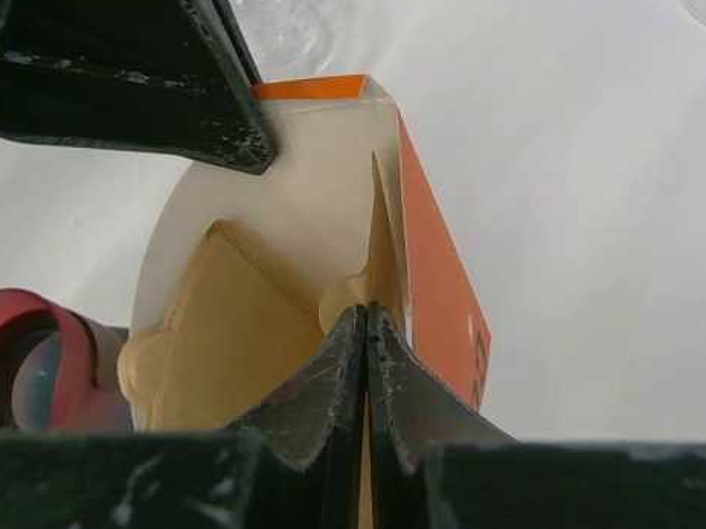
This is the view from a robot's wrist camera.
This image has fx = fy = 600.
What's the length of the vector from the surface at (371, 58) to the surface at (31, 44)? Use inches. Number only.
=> 13.9
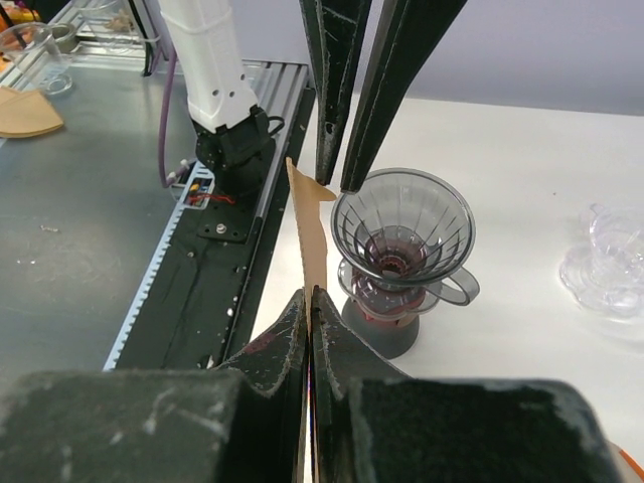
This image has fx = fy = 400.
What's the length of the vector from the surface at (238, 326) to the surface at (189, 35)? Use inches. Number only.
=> 12.3
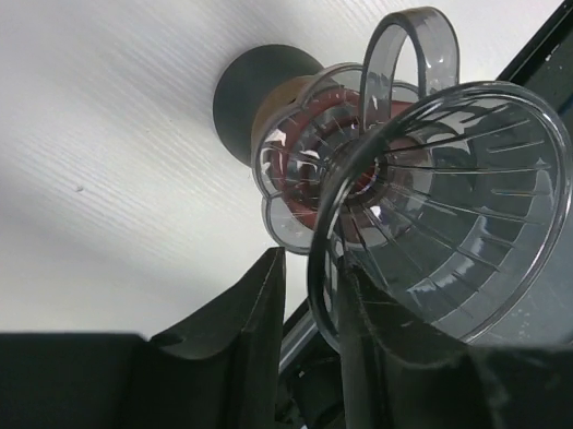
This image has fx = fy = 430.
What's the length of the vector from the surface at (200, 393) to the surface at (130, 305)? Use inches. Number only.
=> 12.9
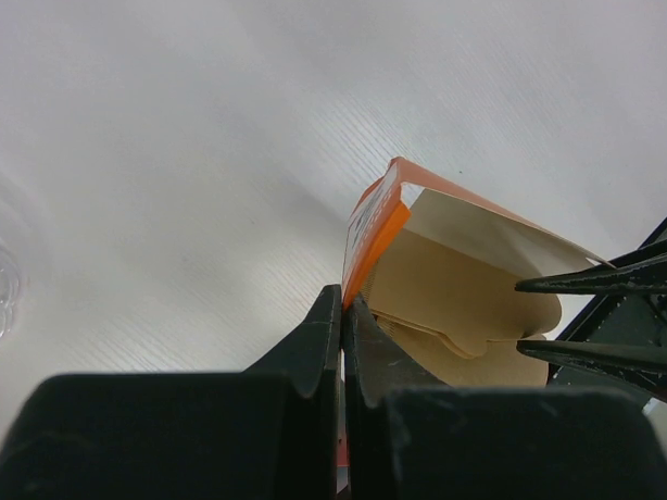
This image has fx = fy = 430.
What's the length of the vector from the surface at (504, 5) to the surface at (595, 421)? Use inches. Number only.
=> 16.9
